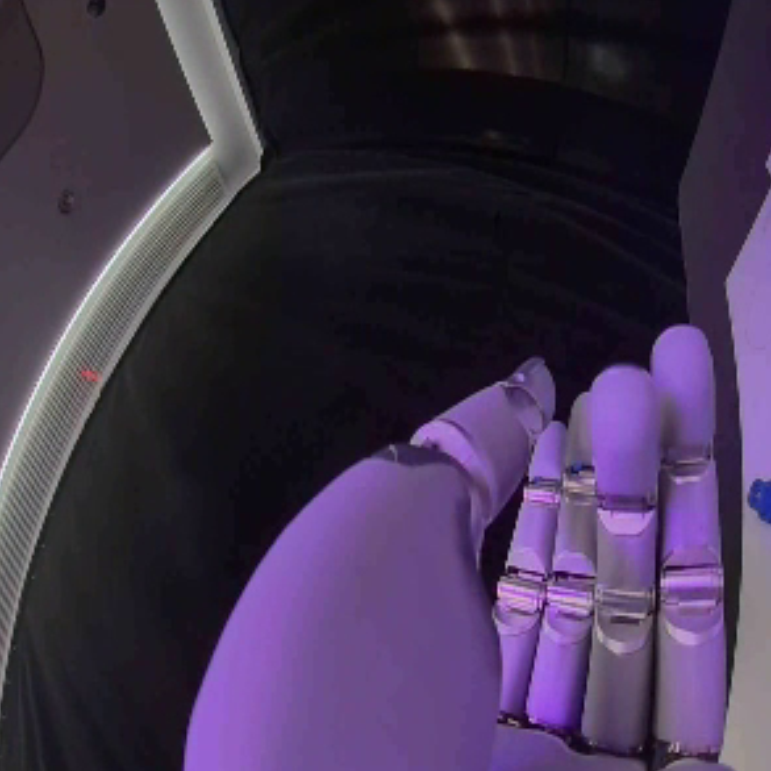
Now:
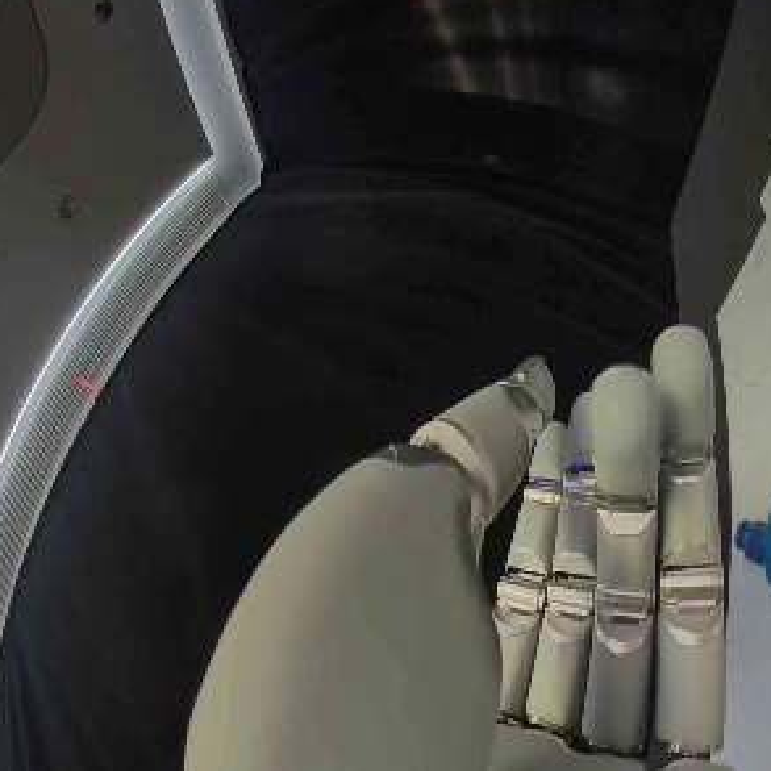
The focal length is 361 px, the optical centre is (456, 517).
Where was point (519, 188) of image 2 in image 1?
[522, 164]
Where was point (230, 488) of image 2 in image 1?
[237, 472]
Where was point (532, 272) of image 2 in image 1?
[537, 247]
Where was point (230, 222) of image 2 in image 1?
[230, 210]
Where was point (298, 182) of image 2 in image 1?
[298, 167]
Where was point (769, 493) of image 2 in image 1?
out of view
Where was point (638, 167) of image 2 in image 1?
[641, 141]
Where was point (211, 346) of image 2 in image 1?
[215, 332]
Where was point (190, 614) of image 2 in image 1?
[200, 599]
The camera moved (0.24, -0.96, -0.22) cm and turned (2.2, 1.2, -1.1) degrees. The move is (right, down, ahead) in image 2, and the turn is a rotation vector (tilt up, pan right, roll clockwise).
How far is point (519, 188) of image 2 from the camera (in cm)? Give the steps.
Same point in image 1: (522, 164)
Lens distortion: too large to triangulate
Depth ≈ 97.4 cm
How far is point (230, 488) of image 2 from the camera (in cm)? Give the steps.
Same point in image 1: (237, 472)
Lens distortion: too large to triangulate
Depth ≈ 66.6 cm
